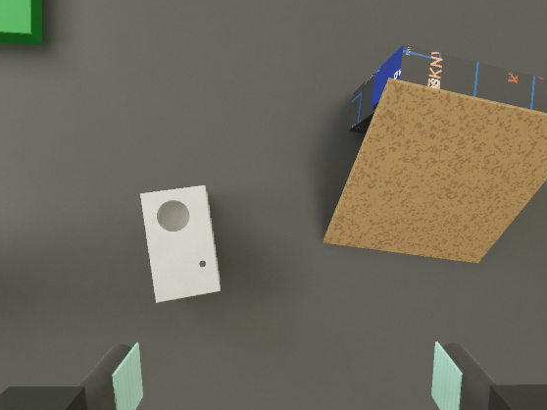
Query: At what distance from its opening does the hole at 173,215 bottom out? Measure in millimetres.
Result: ~11 millimetres
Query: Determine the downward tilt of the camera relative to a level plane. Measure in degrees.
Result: ~81°
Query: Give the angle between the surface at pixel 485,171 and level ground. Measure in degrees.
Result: ~42°
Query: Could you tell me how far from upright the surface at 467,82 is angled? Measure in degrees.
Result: ~90°
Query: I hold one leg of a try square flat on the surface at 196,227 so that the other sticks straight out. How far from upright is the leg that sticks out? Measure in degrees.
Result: ~0°
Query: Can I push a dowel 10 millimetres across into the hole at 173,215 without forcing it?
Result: yes
